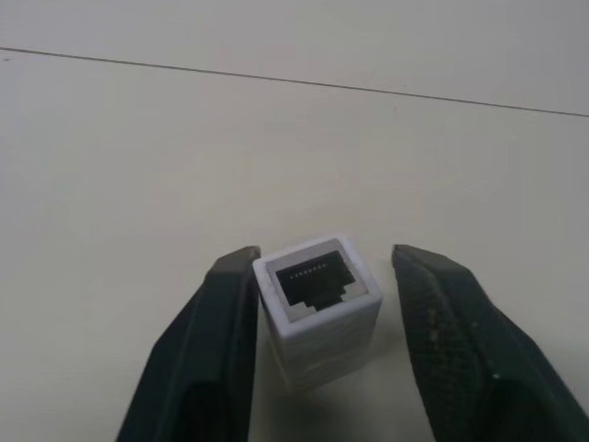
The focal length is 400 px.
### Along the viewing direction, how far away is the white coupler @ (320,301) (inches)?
Around 3.1 in.

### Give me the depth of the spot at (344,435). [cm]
Around 8.4 cm.

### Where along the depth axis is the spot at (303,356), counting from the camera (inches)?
Around 3.2 in.

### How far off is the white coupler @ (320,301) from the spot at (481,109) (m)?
Around 0.115 m.

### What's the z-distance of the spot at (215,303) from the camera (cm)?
Around 7.5 cm.

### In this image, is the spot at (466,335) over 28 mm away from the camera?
Yes.

